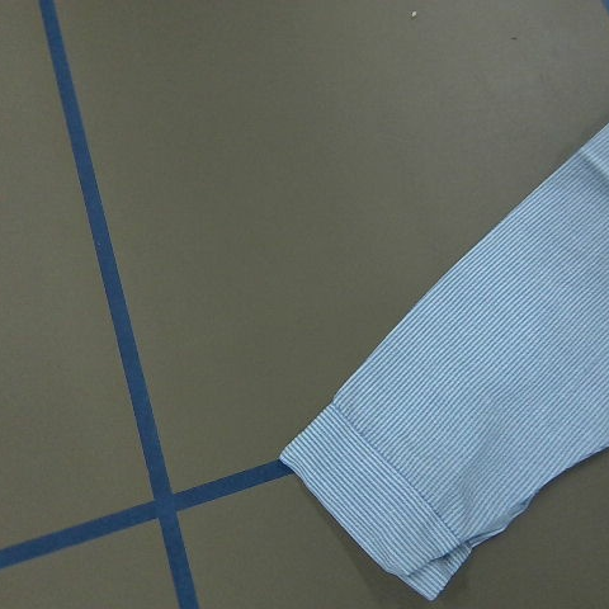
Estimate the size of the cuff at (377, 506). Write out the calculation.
True span: about 11.4 cm
Endpoints: (303, 431), (449, 579)
Apparent span = sqrt((449 - 303)^2 + (579 - 431)^2) = 208 px
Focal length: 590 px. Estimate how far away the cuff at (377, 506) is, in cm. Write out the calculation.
Distance = focal length * true span / apparent span = 590 * 11.4 / 208 = 32.3 cm
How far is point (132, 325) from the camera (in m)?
0.357
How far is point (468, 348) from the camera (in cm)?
36.5
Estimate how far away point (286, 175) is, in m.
0.390
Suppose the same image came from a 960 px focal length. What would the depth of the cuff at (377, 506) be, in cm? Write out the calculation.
Distance = focal length * true span / apparent span = 960 * 11.4 / 208 = 52.6 cm
